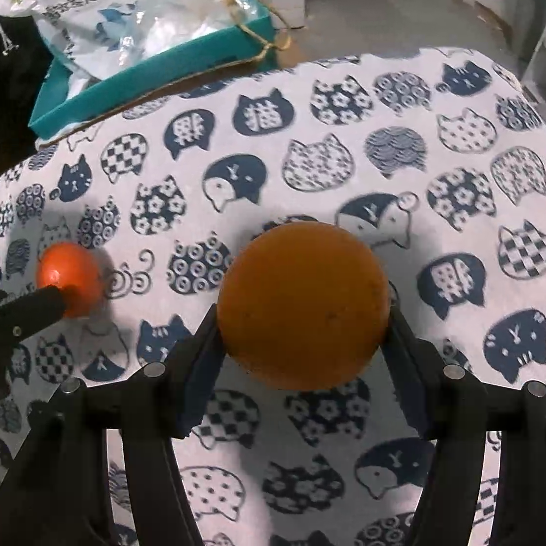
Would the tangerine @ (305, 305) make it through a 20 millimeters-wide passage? No
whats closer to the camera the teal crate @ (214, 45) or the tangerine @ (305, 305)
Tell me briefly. Going with the tangerine.
